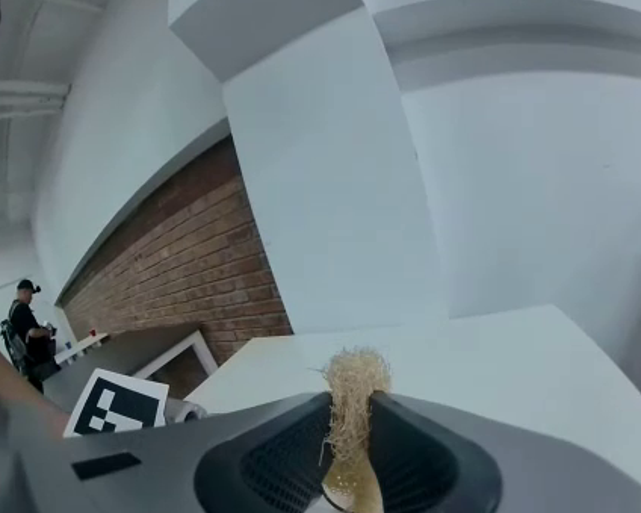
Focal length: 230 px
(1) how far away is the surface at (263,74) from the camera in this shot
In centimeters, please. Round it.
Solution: 47 centimeters
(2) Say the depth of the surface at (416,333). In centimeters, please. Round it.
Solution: 43 centimeters
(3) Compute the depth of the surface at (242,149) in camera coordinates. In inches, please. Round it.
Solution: 21 inches
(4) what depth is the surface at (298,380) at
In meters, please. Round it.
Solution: 0.40 meters
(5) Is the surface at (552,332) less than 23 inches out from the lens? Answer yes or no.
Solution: yes
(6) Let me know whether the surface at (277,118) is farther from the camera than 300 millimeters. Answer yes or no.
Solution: yes
